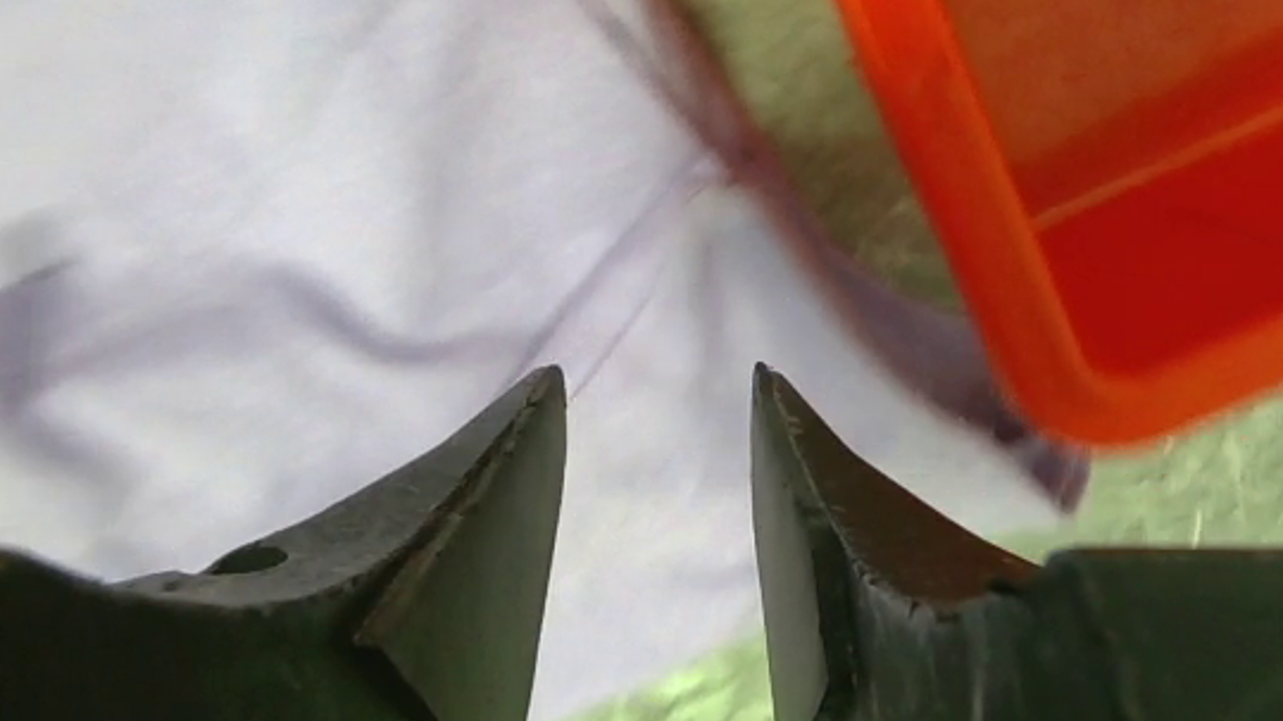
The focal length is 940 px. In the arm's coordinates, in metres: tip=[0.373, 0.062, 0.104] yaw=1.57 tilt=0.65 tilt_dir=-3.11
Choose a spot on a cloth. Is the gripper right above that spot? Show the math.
Cloth: pixel (317, 129)
Where the gripper would land: (676, 290)
Gap right in the image ≈ -0.082 m
Gap up in the image ≈ 0.038 m
Image right, in the arm's axes = (cos(yaw), sin(yaw)) = (cos(1.57), sin(1.57)) = (0.001, 1.000)
Image up, in the arm's axes = (-sin(yaw), cos(yaw)) = (-1.000, 0.001)
Move = gap right × image right + gap up × image up = -0.082 × (0.001, 1.000) + 0.038 × (-1.000, 0.001) = (-0.038, -0.082) m
New position = tip + move = (0.373, 0.062) + (-0.038, -0.082) = (0.335, -0.020) m
Distance to move = √((-0.038)² + (-0.082)²) = 0.090 m
Lined up (within 0.02 m)? 0.090 ≥ 0.02, so no
